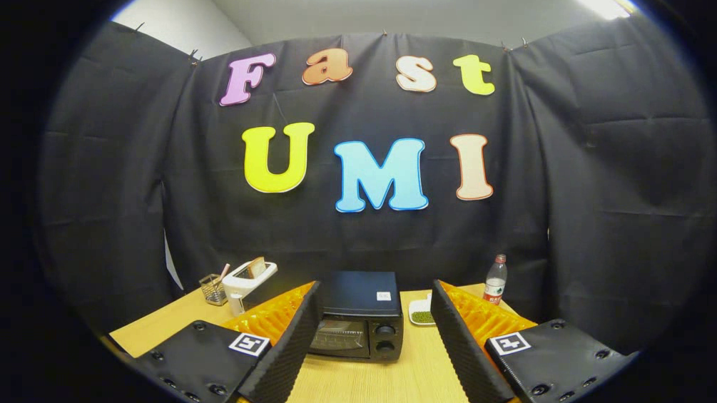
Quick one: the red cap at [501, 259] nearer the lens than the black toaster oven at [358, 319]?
no
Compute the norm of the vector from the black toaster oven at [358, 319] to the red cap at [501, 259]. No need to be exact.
441 millimeters
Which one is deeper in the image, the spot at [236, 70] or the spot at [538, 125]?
the spot at [236, 70]
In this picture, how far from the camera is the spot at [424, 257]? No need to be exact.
859 millimeters
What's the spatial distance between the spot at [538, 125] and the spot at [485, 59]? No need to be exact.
480 millimeters
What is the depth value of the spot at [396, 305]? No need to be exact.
400 millimeters
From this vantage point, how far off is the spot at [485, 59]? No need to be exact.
794 millimeters
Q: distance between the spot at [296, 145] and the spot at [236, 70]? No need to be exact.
618 millimeters
